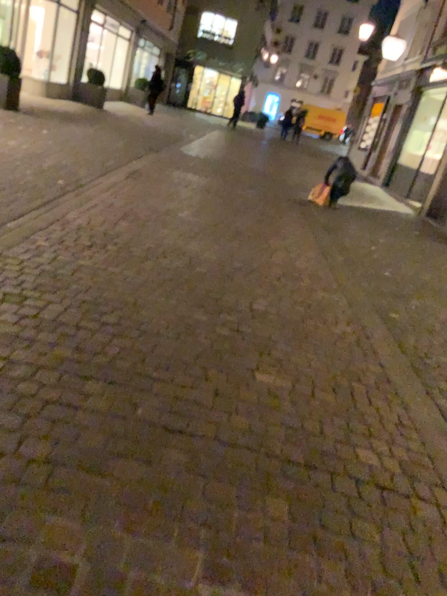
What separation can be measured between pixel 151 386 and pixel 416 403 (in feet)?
5.30

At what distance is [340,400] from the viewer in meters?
2.65

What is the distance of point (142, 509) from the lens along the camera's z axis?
159 centimetres

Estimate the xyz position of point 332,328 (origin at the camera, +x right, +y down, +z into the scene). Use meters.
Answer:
(0.80, 0.27, 3.61)

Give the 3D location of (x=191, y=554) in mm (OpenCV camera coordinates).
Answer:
(-95, 782, 1485)

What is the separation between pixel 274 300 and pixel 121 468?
2.21 m

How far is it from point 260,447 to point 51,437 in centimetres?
83

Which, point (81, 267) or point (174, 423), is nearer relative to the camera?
point (174, 423)

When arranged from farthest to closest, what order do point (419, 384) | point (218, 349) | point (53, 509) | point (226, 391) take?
point (419, 384) > point (218, 349) > point (226, 391) > point (53, 509)

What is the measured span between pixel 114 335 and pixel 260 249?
2.58m

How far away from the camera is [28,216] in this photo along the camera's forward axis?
4176 millimetres

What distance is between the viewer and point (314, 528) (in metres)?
1.73

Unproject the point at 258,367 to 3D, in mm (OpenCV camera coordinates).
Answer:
(193, 413, 2695)

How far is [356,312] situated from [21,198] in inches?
125

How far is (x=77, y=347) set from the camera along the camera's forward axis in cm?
241

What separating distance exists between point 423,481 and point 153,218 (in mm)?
3562

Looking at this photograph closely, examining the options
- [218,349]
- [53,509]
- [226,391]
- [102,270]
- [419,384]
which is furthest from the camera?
[102,270]

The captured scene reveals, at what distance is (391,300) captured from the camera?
4.62 metres

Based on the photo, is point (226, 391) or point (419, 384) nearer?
point (226, 391)

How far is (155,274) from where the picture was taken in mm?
3576

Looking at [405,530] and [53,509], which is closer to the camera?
[53,509]

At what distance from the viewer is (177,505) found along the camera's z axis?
1.65 meters

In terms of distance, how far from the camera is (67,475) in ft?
5.39
